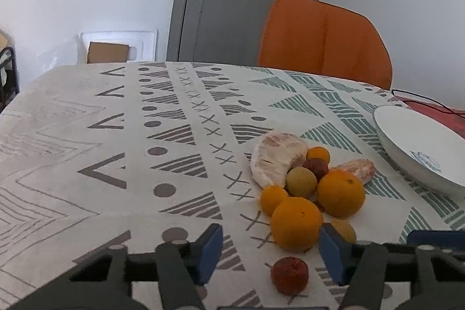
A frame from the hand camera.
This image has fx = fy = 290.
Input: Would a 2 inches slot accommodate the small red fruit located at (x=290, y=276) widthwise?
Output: yes
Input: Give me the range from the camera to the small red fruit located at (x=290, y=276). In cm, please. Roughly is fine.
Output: 17 centimeters or so.
